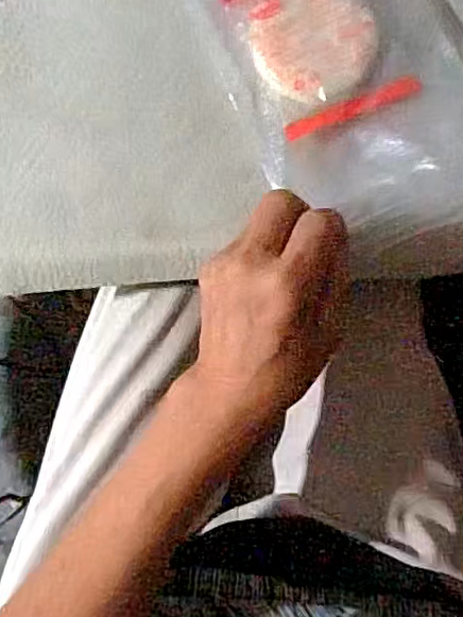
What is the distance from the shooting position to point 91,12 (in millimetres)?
377

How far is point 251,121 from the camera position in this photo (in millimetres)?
359

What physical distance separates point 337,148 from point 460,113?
74 millimetres

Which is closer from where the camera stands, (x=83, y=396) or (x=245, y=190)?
(x=245, y=190)

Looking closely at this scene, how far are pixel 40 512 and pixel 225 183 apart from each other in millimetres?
249

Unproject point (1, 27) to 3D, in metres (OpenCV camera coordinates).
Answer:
(-0.147, -0.180, 0.378)

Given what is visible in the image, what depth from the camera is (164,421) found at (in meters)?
0.324

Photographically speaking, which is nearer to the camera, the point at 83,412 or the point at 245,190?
the point at 245,190

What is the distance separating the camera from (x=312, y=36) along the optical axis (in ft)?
1.159

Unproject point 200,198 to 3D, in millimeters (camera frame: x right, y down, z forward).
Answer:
(-19, -67, 361)

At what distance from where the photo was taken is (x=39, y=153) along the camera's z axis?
1.204 feet

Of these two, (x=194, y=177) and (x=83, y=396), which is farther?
(x=83, y=396)

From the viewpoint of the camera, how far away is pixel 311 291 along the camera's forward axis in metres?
0.293

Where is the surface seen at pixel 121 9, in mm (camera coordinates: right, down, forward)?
(-70, -192, 376)

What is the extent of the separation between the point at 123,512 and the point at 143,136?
0.216m

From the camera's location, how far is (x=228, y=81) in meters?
0.363

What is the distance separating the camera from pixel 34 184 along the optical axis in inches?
14.33

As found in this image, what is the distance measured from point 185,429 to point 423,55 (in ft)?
0.846

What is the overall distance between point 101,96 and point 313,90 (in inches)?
5.20

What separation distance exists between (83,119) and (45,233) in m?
0.076

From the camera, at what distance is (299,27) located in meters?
0.355
